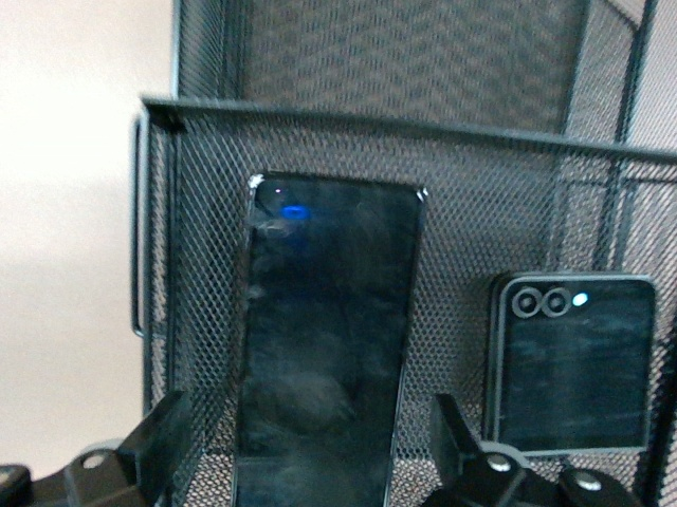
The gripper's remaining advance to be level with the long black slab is 0.011 meters.
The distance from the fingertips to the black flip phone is 0.113 meters.
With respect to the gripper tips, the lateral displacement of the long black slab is 0.003 meters to the right.
